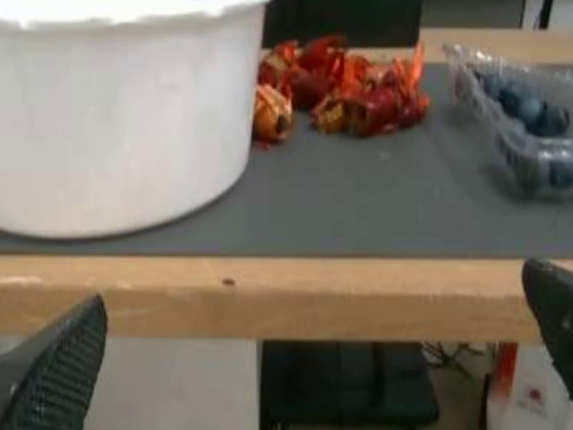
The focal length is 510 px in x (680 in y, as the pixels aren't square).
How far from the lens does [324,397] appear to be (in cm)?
123.5

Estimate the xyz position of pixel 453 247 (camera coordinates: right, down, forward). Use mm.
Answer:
(87, 13, 269)

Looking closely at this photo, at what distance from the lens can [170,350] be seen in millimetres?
1057

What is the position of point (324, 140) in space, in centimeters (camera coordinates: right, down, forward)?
(2.9, -4.3, 39.9)

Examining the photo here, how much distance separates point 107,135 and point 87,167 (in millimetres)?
17

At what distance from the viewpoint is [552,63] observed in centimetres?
64.5

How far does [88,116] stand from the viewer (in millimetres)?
235

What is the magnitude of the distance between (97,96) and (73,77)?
0.01 m

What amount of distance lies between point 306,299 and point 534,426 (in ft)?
3.38

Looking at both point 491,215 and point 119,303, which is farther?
point 491,215

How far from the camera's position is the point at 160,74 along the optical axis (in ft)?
0.80

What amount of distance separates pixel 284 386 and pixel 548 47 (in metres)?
0.81

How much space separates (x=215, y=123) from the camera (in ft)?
0.92

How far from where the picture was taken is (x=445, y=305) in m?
0.24

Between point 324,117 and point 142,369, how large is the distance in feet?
2.64

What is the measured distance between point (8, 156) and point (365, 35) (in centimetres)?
55.8

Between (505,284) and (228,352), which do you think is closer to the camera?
(505,284)

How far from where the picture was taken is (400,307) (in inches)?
9.41

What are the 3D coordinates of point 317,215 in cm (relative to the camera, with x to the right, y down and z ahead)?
(1.7, 0.1, 29.7)

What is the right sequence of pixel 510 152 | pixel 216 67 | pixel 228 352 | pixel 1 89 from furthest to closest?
pixel 228 352 > pixel 510 152 > pixel 216 67 > pixel 1 89

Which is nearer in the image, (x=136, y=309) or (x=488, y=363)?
(x=136, y=309)

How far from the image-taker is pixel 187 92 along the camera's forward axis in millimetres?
256

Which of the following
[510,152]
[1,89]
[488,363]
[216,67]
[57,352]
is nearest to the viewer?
[57,352]
